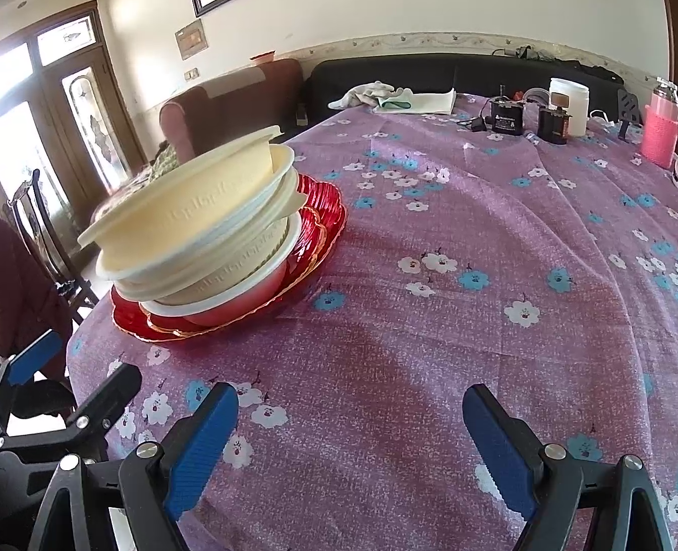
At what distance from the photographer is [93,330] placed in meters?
0.23

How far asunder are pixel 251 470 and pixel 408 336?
4.58 inches

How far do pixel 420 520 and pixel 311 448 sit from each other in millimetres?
64

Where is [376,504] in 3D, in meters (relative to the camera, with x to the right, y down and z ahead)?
(0.016, 0.100, 0.108)

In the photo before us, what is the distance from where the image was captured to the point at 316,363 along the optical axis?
17.6cm

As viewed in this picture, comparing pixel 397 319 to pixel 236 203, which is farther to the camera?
pixel 397 319

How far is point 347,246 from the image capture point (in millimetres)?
263

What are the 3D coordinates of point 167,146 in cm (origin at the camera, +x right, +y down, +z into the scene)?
(-141.8, -109.6, 212.9)

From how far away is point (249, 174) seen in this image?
0.481 ft

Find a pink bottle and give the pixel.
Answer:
(662,125)

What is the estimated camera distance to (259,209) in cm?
15.4

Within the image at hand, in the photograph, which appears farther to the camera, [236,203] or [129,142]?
[129,142]

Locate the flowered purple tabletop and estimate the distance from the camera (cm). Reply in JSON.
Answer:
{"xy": [455, 304], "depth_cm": 19.5}

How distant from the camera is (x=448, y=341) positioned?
0.568 feet

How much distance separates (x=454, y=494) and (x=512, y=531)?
35 millimetres

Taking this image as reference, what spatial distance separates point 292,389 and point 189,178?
12.2 cm

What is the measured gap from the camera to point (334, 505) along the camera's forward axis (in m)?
0.11

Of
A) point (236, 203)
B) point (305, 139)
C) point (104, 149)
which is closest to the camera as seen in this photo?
point (236, 203)

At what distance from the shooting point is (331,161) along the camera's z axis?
0.42 m
